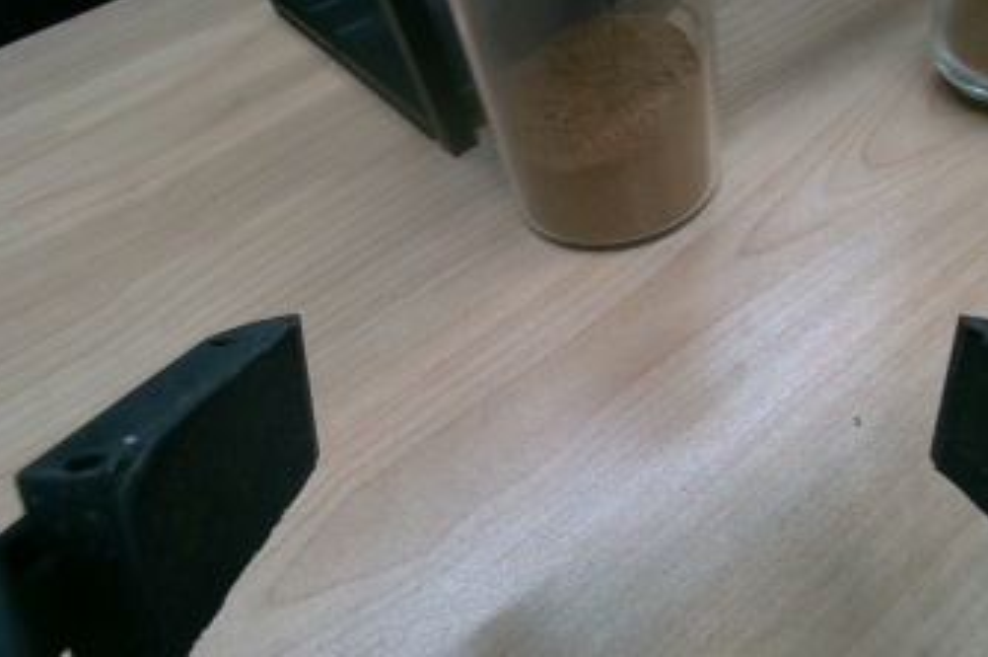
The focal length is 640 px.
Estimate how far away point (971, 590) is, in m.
0.096
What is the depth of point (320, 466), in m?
0.134
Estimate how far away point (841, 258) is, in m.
0.144
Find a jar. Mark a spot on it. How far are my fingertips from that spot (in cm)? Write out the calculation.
Where the fingertips would meet: at (613, 339), depth ≈ 11.2 cm
Jar: at (584, 19), depth ≈ 12.1 cm
Forward = object depth - fingertip depth = 12.1 - 11.2 = 0.9 cm
Right of the fingertips ≈ -0.5 cm
Down from the fingertips ≈ -6.0 cm
Distance = sqrt(forward^2 + right^2 + down^2) = sqrt(0.9^2 + (-0.5)^2 + (-6.0)^2) = 6.1 cm
